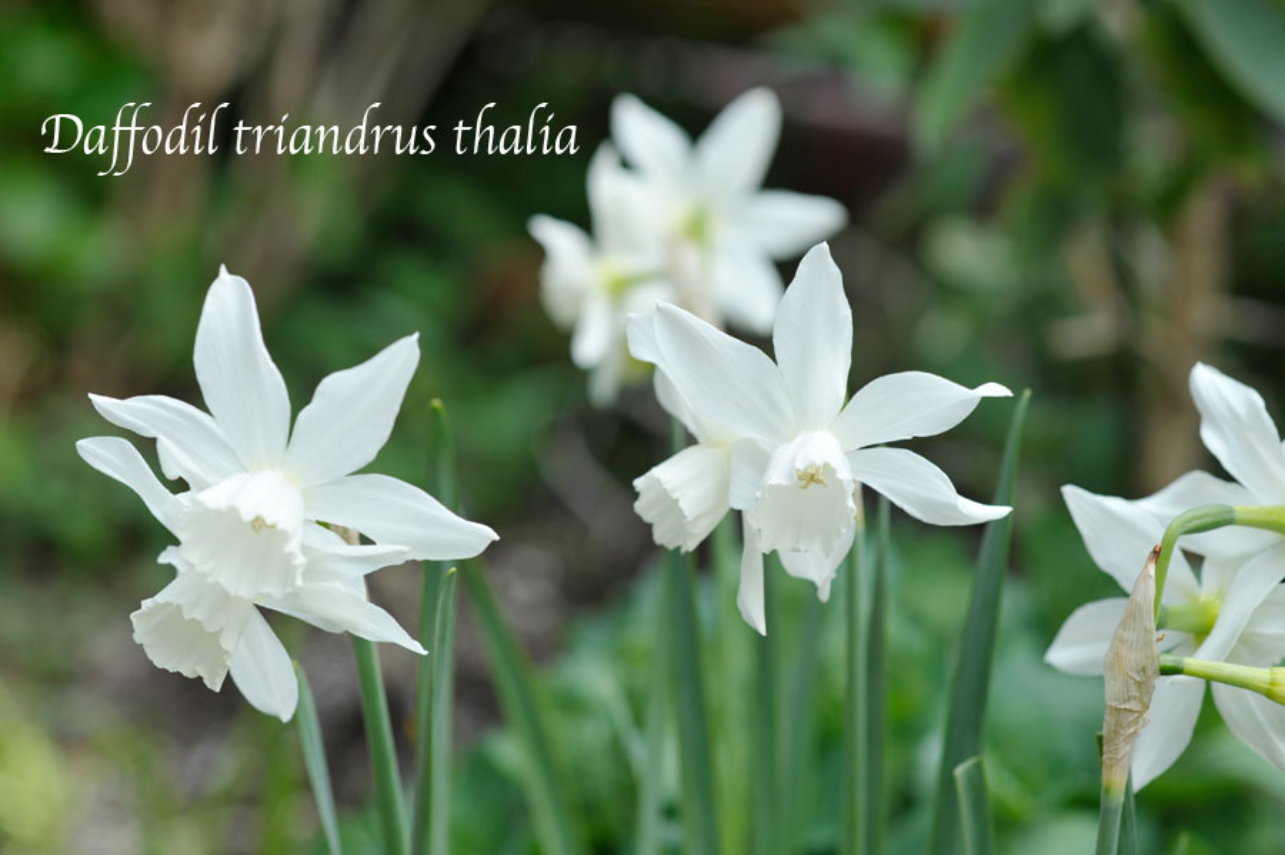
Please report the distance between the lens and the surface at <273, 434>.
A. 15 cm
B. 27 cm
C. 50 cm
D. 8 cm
B.

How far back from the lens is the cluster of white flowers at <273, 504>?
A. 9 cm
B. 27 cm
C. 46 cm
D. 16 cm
B.

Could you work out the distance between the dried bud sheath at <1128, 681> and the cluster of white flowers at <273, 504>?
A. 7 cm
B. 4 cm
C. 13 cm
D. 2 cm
C.

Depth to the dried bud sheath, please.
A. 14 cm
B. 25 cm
B.

